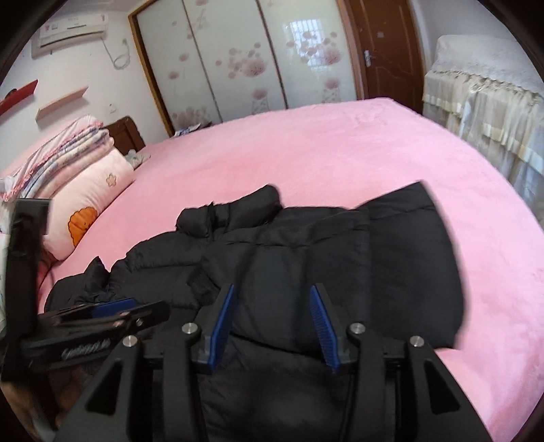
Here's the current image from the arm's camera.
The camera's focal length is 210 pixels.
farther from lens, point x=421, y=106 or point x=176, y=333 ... point x=421, y=106
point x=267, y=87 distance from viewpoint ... 1637 mm
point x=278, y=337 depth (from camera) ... 183 mm
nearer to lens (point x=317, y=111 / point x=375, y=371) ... point x=375, y=371
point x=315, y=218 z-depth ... 319 mm
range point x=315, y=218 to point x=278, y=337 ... 193 mm
